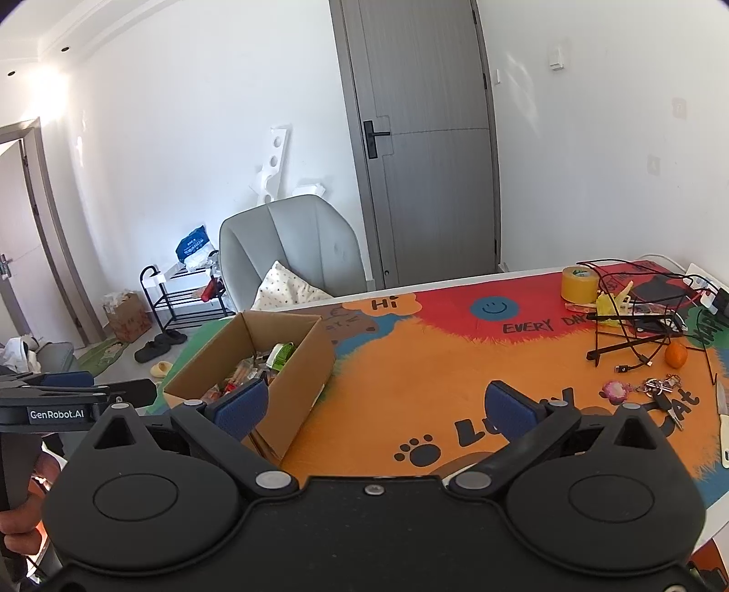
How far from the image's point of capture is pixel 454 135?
5.795 feet

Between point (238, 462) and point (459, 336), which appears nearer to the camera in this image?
point (238, 462)

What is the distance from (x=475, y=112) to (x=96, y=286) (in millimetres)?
3022

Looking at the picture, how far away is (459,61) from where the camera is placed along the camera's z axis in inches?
60.96

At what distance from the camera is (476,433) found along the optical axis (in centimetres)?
36.6

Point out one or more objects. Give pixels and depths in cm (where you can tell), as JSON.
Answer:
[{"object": "black wire rack", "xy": [638, 310]}, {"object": "yellow tape roll", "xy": [579, 283], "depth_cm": 54.3}]

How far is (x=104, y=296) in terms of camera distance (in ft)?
6.865

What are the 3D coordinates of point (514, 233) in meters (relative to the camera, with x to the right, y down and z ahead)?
(0.800, -0.383, 1.809)

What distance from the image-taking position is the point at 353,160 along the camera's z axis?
1.835 meters

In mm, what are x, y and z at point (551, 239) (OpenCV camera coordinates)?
(791, -271, 1367)

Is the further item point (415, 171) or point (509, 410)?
point (415, 171)

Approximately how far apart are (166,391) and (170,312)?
2.260 meters

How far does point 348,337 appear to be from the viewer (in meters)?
0.585

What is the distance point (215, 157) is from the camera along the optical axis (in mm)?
1782

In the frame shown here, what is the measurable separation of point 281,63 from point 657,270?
6.523 feet

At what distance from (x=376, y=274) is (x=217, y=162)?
4.059 feet

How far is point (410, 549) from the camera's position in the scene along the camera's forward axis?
4.0 cm

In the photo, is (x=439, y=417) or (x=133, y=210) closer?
(x=439, y=417)
